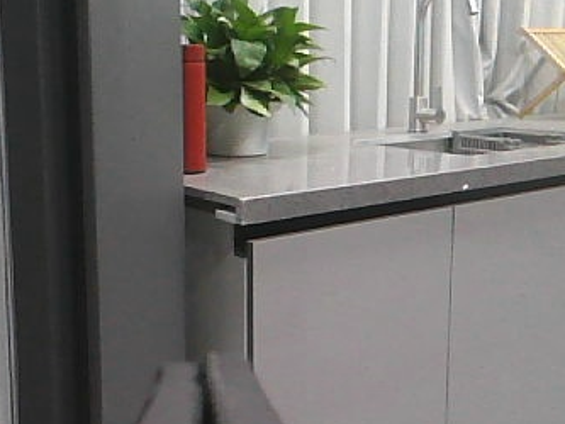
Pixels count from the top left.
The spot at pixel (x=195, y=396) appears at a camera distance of 100 millimetres.
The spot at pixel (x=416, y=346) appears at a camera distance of 1508 millimetres.
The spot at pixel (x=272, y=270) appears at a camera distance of 1273 millimetres.
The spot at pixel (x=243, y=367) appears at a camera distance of 111 millimetres.
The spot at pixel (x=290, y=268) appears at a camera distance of 1300 millimetres.
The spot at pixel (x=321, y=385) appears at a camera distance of 1361 millimetres.
